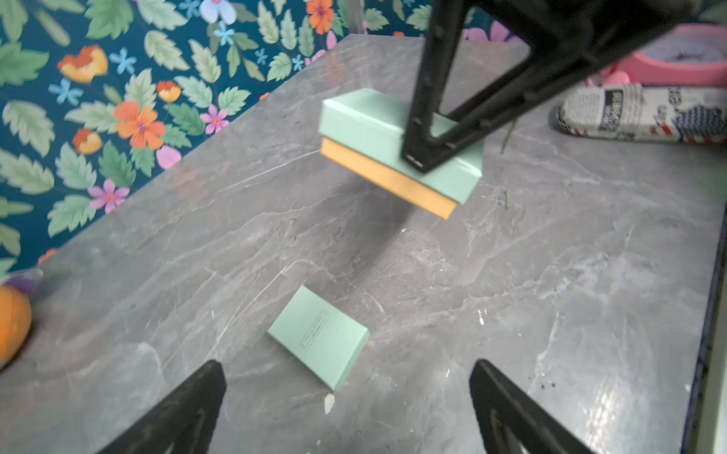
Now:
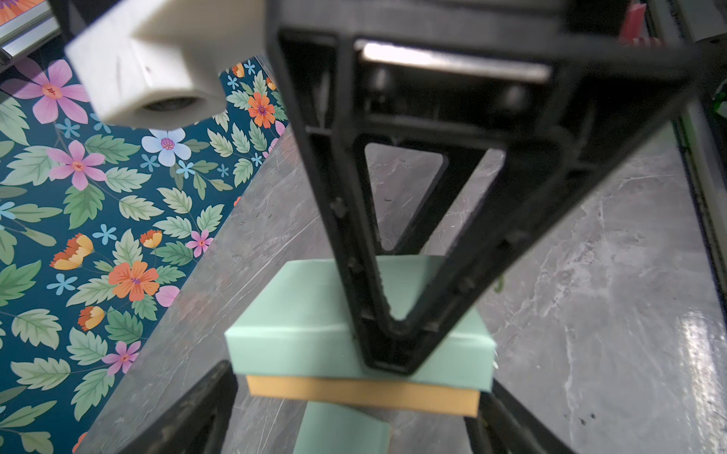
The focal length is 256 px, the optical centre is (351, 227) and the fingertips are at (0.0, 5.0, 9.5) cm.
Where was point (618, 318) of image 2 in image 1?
[607, 321]
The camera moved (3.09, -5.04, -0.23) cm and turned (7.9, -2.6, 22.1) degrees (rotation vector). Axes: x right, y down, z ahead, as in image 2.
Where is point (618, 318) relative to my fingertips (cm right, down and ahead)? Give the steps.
Match in image 1: (607, 321)
Lens distortion: small
With the camera's turn undone = (607, 321) rotated by (-7.9, 2.6, -22.1) degrees = (666, 250)
Shift in y = 250 − 318 = -68 px
Pixels from centre = 250 − 227 = 23 px
Depth = (focal length × move down − pixels from centre × move ahead) / shift = (256 × (-5.04) − 23 × (-0.23)) / (-68) = (-1290.24 − (-5.29)) / (-68) = -1284.95 / (-68) = 18.9 cm
Right of the camera ≈ 19.7 cm
Down from the camera ≈ 6.2 cm
From the fingertips = (right, down, depth) − fingertips = (19.7, 6.2, 18.9) − (0.0, 5.0, 9.5) = (19.7, 1.2, 9.4) cm
Would the fingertips close on that exact spot? no
